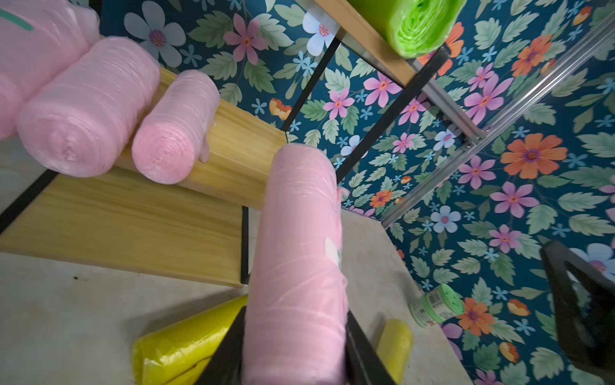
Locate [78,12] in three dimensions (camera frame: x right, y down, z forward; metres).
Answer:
(-0.188, -0.146, 0.184)

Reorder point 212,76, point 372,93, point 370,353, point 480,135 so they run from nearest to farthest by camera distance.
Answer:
1. point 370,353
2. point 212,76
3. point 372,93
4. point 480,135

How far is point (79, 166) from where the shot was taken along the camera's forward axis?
0.14 m

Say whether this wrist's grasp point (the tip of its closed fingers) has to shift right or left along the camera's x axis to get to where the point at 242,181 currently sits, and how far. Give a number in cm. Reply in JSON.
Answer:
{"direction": "left", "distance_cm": 6.1}

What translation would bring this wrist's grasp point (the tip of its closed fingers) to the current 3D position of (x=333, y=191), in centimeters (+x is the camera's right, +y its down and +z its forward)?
(1.9, -5.2, 2.0)

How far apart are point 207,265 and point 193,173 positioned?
0.590ft

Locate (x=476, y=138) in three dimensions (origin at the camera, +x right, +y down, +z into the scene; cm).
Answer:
(55.2, -15.9, 65.7)

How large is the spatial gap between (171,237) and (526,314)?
825 millimetres

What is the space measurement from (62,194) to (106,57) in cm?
22.4

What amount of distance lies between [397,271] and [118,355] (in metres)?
0.68

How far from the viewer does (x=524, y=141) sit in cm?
59.7

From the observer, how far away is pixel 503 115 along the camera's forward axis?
24.36 inches

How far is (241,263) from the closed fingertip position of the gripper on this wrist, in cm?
29.5

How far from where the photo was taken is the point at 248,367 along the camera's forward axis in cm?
6.0

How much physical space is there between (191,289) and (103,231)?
135 millimetres

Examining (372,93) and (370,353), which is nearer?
(370,353)

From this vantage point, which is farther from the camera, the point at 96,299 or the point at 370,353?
the point at 96,299

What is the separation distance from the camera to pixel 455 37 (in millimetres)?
464

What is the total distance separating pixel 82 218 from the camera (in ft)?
0.92

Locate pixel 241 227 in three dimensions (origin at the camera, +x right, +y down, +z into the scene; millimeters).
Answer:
(-110, 63, 423)

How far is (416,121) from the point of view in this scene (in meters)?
0.61

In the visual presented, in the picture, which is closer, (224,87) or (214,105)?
(214,105)

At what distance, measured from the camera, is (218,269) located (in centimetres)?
33.9

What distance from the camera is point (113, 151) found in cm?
14.0

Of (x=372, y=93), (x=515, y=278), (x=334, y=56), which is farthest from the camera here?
(x=515, y=278)

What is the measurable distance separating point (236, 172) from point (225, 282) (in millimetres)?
181

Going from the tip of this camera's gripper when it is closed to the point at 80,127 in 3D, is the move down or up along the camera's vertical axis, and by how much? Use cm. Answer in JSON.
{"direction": "up", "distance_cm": 8.7}
